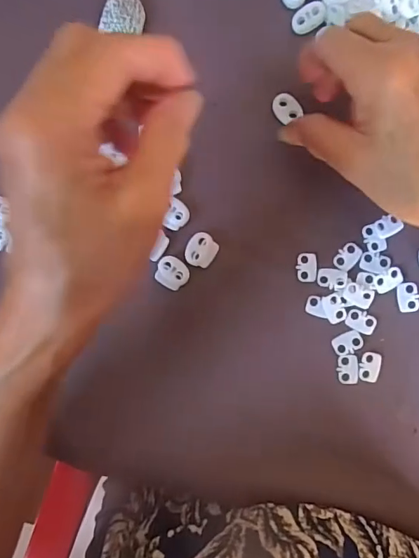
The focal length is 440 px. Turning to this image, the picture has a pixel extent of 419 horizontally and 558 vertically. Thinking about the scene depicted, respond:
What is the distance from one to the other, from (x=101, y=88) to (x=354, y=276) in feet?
0.634

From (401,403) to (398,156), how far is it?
158mm

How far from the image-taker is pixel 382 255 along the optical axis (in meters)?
0.285

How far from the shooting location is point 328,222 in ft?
0.942

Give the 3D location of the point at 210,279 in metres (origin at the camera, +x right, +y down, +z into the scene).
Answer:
(0.000, 0.000, 0.295)

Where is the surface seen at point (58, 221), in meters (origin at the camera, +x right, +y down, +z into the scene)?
(-0.056, -0.021, 0.164)

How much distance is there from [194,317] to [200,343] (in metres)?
0.018

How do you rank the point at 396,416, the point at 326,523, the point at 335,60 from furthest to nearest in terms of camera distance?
the point at 396,416 > the point at 326,523 > the point at 335,60

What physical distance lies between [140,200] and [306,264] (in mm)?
149

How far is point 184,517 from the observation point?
298 mm

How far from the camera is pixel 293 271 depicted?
28.9cm

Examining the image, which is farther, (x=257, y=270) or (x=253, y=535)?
(x=257, y=270)

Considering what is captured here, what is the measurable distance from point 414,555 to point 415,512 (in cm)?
3.5

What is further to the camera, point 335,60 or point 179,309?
point 179,309

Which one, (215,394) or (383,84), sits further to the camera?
(215,394)

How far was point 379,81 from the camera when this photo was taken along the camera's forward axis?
0.206 m

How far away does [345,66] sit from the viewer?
0.220 meters

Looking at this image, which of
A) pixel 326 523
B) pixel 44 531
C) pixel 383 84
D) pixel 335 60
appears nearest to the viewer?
pixel 383 84

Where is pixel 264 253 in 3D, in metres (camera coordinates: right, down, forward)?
(0.036, -0.017, 0.291)

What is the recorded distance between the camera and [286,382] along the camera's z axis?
0.951 feet

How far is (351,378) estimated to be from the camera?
284 millimetres

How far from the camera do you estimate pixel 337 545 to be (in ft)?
0.759

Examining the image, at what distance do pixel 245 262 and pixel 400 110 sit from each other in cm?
12.8
